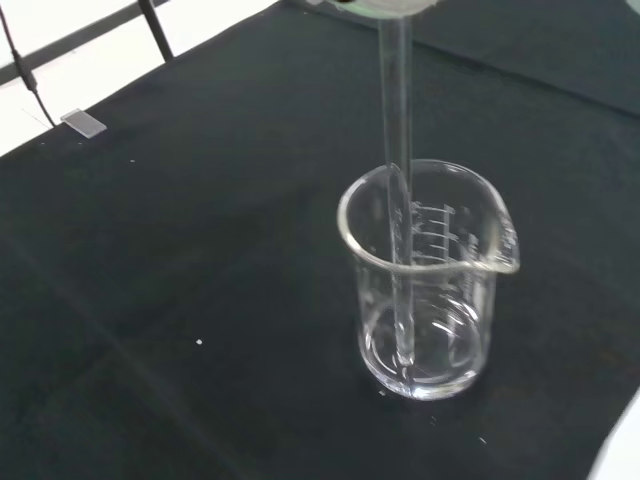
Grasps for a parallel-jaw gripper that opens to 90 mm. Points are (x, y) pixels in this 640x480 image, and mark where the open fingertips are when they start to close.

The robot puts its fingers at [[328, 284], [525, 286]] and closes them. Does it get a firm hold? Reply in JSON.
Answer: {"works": true}

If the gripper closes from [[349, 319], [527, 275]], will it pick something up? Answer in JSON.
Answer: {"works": true}

